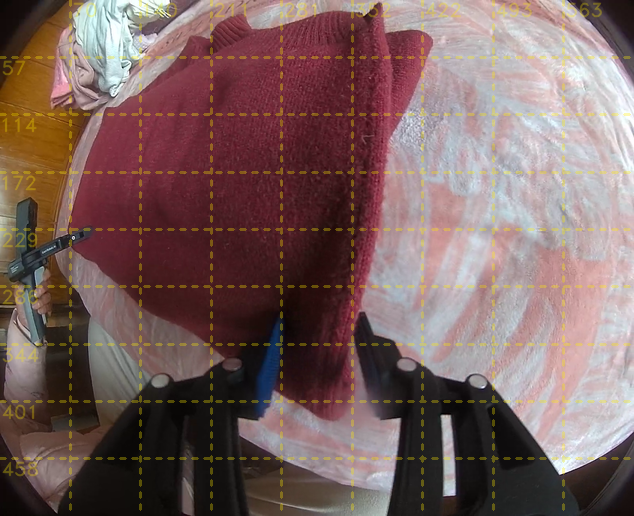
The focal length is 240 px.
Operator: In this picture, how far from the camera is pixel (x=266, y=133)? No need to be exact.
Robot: Around 12 cm
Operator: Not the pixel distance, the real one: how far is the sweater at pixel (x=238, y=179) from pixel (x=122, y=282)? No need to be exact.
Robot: Around 17 cm
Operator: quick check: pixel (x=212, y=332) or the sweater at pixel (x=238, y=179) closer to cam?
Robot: The sweater at pixel (x=238, y=179)
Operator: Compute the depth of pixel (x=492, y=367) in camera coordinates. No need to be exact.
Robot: Around 10 cm
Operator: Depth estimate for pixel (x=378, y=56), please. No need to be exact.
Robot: Around 10 cm
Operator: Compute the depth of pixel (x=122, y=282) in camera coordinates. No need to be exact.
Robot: Around 18 cm
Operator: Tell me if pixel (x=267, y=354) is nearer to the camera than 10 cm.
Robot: Yes
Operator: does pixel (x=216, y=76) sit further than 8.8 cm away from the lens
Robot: Yes
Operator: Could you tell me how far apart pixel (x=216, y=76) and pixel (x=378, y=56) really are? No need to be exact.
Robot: Around 13 cm
